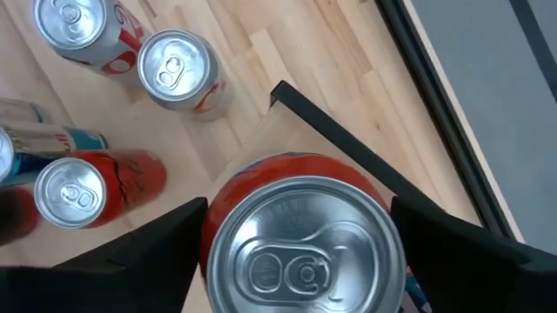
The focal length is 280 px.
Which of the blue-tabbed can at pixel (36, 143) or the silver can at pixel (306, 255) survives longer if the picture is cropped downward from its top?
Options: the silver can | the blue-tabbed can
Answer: the silver can
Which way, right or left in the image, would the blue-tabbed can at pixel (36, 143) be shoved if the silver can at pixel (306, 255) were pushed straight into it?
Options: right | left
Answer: left
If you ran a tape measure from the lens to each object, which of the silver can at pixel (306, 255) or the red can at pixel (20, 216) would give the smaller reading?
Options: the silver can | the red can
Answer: the silver can
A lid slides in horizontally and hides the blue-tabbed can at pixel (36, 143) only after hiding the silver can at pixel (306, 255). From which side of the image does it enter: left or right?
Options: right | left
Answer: right
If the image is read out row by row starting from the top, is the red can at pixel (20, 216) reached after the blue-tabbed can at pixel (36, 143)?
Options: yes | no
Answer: yes
